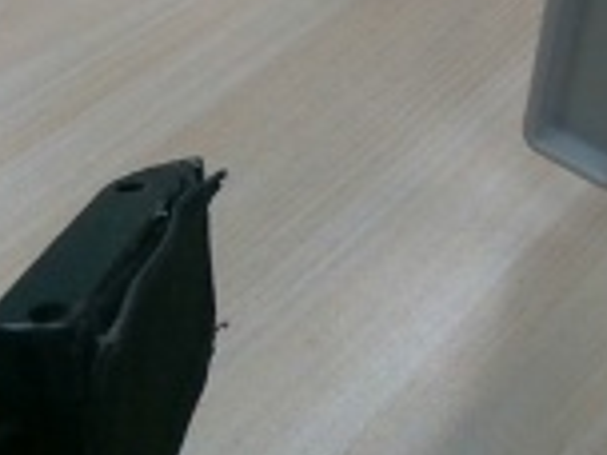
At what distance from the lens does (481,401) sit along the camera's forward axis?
0.158 meters

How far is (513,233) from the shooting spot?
0.583 feet

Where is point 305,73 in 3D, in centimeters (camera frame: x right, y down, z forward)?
(0.1, -3.7, 21.0)

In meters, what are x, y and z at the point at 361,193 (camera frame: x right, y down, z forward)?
(0.013, -0.007, 0.188)

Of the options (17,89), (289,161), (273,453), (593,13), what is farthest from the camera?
(17,89)

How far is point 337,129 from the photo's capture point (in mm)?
199

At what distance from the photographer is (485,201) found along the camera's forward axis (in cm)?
18.3

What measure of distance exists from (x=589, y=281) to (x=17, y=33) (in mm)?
155

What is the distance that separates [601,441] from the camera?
0.496ft

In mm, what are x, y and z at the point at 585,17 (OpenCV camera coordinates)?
(46, -34, 136)

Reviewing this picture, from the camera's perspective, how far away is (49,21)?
23.0 centimetres

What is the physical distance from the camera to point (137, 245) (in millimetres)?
83

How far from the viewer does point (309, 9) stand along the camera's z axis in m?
0.223

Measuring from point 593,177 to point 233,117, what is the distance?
87mm

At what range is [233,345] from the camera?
0.561ft

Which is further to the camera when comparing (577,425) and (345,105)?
(345,105)

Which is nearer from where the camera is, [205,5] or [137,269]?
[137,269]

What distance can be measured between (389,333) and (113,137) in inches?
3.18

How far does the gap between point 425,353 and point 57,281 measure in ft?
0.329

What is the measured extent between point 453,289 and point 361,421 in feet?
0.106

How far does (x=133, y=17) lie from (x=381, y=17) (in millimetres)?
64

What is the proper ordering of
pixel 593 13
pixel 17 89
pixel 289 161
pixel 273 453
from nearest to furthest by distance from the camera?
pixel 593 13, pixel 273 453, pixel 289 161, pixel 17 89

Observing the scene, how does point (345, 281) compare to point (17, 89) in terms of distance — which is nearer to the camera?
point (345, 281)
